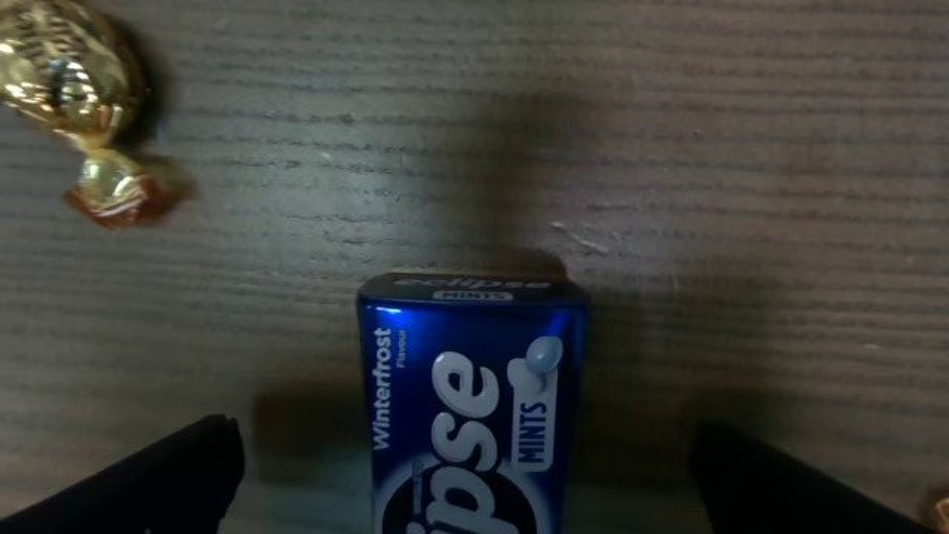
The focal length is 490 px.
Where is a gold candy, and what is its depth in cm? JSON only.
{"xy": [67, 89], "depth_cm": 8.2}
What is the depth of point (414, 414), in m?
0.079
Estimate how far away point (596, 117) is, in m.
0.092
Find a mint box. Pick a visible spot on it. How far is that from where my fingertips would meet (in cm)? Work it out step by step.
Where the fingertips would meet: pixel (473, 421), depth ~ 9.9 cm
Mint box: pixel (473, 401), depth ~ 7.9 cm
Forward = object depth - fingertip depth = 7.9 - 9.9 = -2.0 cm
Right of the fingertips ~ 0.0 cm
Down from the fingertips ~ -1.0 cm
Total distance = sqrt(forward**2 + right**2 + down**2) = sqrt((-2.0)**2 + 0.0**2 + (-1.0)**2) = 2.2 cm
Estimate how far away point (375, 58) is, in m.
0.093
